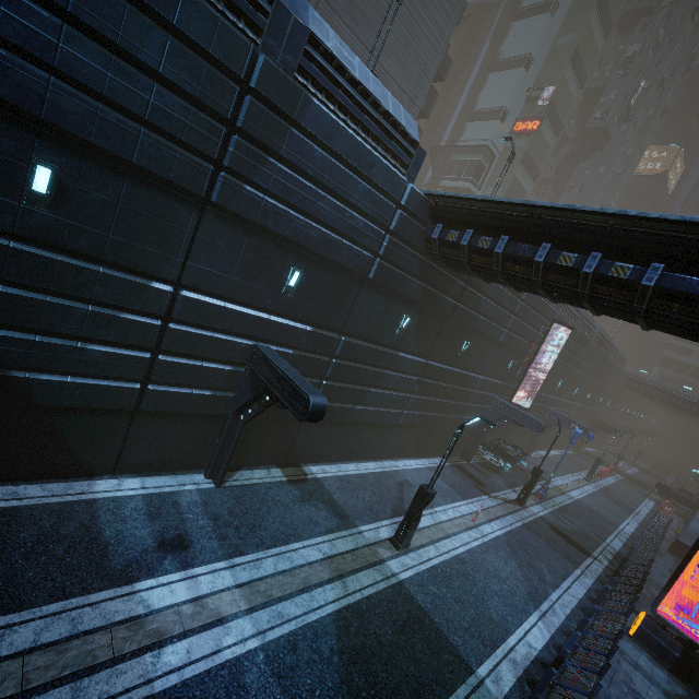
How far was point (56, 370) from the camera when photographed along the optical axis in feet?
27.0

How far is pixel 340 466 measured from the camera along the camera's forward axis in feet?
53.4

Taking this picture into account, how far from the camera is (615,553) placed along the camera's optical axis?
65.7 feet

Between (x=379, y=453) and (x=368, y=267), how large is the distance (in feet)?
33.9

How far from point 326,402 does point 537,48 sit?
53020 mm

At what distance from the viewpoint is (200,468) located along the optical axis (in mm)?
12008

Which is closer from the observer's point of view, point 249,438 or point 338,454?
point 249,438

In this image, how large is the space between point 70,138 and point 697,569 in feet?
121

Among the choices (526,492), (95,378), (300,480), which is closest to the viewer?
(95,378)

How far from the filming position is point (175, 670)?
6574mm

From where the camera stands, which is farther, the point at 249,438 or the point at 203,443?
the point at 249,438

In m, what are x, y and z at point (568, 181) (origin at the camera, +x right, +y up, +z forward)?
(33.93, 25.98, 54.16)

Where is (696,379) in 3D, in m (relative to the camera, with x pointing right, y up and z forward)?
(71.25, -6.17, 71.81)

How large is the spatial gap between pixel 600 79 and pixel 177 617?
74170 millimetres

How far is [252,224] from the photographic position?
973cm

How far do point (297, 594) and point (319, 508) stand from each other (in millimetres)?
3700

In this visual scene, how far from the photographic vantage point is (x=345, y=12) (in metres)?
19.1

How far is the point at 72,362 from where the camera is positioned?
8344mm

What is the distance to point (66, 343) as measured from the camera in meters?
8.14

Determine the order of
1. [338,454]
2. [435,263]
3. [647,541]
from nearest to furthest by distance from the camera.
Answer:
[435,263] < [338,454] < [647,541]

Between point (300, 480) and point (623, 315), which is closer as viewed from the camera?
point (623, 315)

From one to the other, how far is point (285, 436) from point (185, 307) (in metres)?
6.65

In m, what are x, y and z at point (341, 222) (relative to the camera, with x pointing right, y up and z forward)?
(-0.26, 4.09, 11.23)
